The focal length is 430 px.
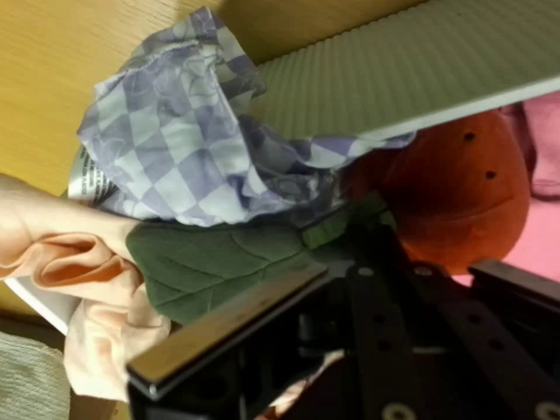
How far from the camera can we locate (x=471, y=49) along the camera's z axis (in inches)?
7.31

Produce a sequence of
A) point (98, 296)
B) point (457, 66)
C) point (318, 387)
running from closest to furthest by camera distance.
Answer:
1. point (318, 387)
2. point (457, 66)
3. point (98, 296)

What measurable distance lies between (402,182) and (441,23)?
115 mm

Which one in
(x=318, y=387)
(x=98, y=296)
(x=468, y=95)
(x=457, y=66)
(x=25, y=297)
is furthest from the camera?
(x=25, y=297)

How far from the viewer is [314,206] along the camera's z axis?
17.0 centimetres

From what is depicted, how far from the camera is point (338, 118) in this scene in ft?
0.582

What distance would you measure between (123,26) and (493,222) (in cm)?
27.4

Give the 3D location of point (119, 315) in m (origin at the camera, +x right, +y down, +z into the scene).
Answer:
(-0.081, 0.054, 0.221)

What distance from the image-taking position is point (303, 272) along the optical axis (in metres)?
0.122

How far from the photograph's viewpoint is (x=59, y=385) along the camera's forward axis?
46.3 cm

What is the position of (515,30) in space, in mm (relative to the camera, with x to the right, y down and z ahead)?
(104, -79, 184)

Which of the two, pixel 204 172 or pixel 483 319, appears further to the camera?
pixel 204 172

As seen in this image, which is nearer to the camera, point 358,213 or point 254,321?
point 254,321

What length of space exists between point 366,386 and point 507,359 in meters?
0.030

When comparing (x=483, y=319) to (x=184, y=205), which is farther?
(x=184, y=205)

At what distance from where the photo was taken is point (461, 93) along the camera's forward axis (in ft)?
0.510

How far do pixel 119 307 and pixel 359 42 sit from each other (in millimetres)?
201

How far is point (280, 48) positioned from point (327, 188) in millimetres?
170

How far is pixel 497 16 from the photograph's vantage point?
206 millimetres

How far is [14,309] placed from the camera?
52.3 centimetres

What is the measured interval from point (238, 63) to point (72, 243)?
4.48 inches

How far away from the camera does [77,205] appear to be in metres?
0.192

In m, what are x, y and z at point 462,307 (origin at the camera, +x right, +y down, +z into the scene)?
(0.043, 0.023, 0.100)
